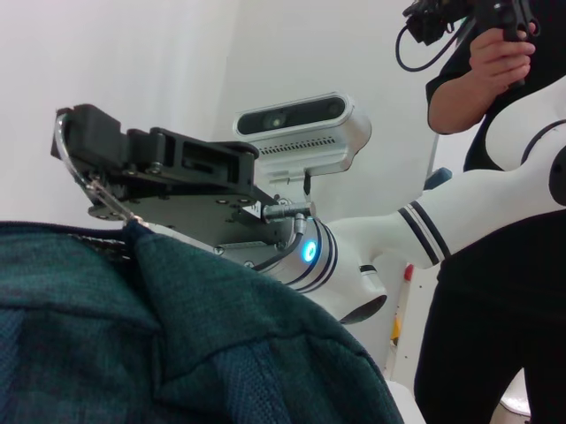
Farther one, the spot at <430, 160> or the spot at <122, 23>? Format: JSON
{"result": "spot at <430, 160>"}

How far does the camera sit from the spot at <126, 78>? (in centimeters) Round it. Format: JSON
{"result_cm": 91}

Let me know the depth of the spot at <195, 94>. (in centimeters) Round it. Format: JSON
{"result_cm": 128}

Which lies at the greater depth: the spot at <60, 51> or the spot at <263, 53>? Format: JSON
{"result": "spot at <263, 53>"}

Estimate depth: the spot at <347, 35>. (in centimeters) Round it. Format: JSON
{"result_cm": 147}

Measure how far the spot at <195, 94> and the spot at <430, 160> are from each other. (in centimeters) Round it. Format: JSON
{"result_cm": 67}

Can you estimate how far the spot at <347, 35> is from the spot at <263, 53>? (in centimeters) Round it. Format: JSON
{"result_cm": 23}

